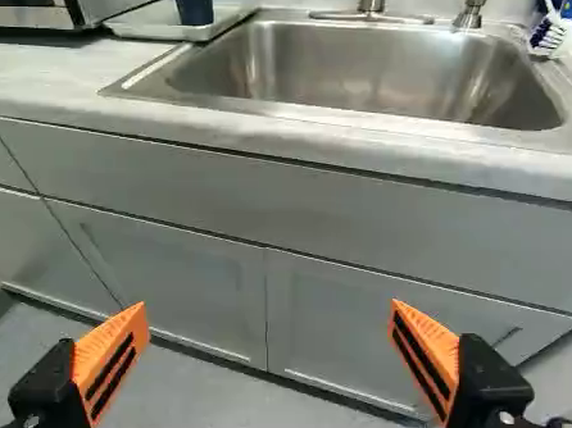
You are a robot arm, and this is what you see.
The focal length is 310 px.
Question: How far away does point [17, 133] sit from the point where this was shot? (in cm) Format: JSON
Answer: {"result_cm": 46.0}

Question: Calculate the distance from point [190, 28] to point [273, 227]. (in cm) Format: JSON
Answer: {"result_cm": 39.6}

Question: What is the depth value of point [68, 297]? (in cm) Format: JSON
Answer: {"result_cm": 94.2}

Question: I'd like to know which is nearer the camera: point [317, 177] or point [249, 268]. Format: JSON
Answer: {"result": "point [317, 177]"}

